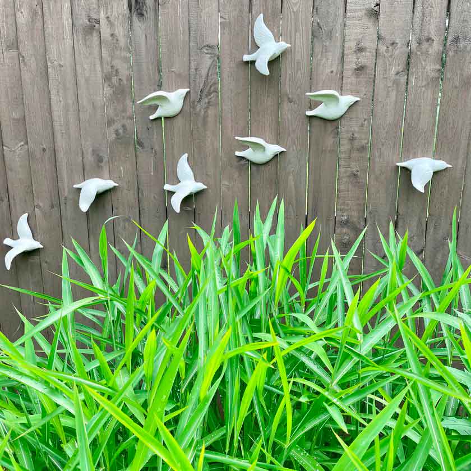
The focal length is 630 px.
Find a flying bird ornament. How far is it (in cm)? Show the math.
Location: (264, 46)
Endpoints: (262, 13), (264, 74)
Size in the image = √((264 − 262)² + (74 − 13)²) = 61 px
Actual size ≈ 26.0 cm
Distance = focal length × actual size ÷ size in the image = 630 × 26.0 ÷ 61 = 268.5 cm
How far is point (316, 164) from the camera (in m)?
2.799
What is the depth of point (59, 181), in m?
2.972
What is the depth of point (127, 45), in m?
2.780
